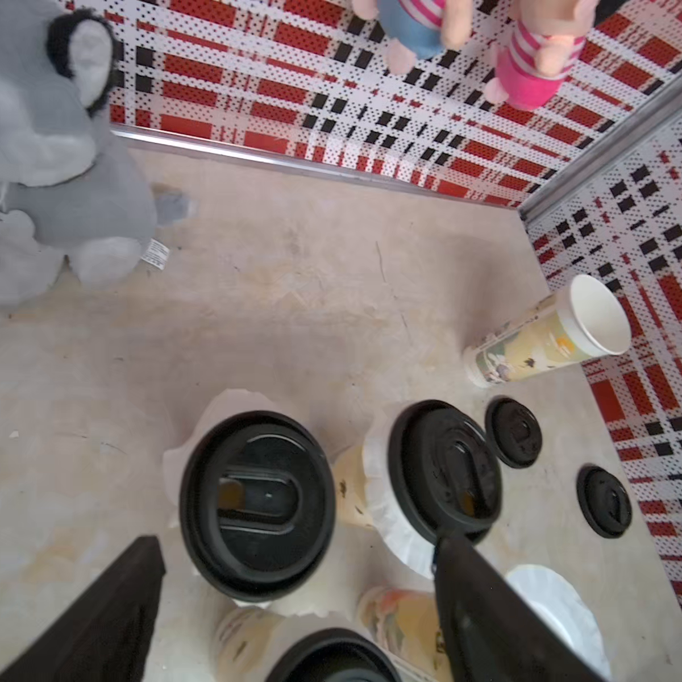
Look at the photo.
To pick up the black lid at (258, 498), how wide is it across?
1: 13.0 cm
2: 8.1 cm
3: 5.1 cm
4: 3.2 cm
2: 8.1 cm
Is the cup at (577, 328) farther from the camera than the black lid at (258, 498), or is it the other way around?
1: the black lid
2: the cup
2: the cup
